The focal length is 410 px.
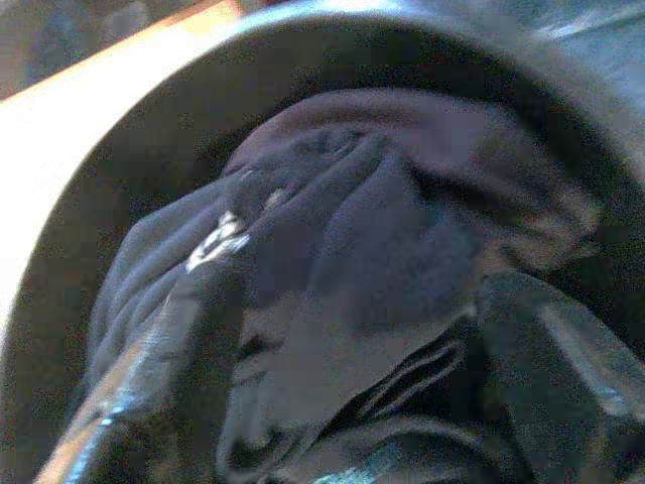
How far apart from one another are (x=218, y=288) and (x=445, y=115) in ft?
0.292

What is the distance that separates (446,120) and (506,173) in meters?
0.025

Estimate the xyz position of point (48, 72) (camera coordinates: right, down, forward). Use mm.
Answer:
(-338, -212, 500)

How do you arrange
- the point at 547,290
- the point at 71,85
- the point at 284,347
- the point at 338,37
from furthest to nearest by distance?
the point at 71,85
the point at 338,37
the point at 284,347
the point at 547,290

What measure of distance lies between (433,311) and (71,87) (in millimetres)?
592

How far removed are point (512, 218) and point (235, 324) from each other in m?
0.090

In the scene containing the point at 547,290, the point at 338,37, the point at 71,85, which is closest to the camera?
the point at 547,290

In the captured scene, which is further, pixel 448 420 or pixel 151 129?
pixel 151 129

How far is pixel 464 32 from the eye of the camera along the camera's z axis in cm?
13.1

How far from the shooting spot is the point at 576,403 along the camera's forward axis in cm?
6.4

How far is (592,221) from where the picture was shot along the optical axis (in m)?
0.123

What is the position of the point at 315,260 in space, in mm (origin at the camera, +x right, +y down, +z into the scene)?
(-2, 5, 123)

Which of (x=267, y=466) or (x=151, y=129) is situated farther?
(x=151, y=129)

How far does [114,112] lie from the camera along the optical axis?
19.8 cm

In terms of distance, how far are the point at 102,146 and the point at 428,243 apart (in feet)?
0.552

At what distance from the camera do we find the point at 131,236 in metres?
0.171

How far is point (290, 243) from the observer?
0.125 metres

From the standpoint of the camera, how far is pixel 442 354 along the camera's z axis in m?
0.122

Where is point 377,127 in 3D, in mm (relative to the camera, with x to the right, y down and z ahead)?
(20, -41, 144)

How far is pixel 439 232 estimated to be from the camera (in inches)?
4.90

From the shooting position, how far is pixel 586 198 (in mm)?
123

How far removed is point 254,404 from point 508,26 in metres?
0.139

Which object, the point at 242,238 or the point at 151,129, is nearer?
the point at 242,238
